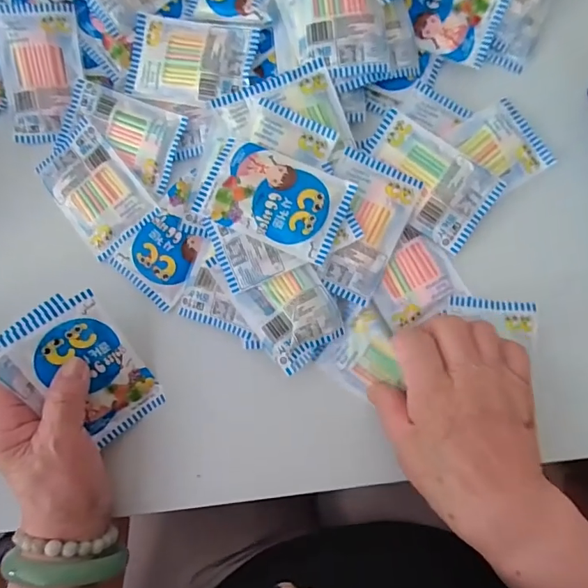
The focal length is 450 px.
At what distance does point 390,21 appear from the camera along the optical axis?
352 mm

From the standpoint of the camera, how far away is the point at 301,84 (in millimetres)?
345

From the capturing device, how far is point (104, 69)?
38.2 cm

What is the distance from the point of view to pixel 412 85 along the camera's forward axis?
1.180 feet

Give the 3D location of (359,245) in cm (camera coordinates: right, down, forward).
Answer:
(4.7, -3.5, 33.0)

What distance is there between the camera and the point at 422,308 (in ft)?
1.085

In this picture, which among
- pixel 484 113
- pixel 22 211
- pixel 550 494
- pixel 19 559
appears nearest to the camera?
pixel 550 494

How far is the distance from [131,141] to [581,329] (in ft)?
2.120

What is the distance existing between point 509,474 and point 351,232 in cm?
18.5

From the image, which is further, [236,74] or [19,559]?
[236,74]

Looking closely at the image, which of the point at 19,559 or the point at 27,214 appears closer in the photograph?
the point at 19,559

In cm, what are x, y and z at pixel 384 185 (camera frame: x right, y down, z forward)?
(6.7, -7.9, 33.6)

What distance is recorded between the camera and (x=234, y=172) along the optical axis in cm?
33.3

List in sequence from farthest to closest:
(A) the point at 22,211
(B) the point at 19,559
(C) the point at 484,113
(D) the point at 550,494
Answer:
(A) the point at 22,211 > (C) the point at 484,113 > (B) the point at 19,559 > (D) the point at 550,494

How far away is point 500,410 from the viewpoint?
0.850 feet

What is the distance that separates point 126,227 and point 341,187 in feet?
0.573

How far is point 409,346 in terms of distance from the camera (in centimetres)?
28.9

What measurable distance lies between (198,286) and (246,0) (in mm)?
225

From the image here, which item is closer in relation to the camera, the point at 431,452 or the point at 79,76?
the point at 431,452

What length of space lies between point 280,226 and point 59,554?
25.4 cm

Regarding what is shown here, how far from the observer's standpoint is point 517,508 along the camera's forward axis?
9.69 inches

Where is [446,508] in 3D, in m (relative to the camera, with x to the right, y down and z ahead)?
(0.088, 0.124, 0.254)

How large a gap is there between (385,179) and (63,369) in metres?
0.263
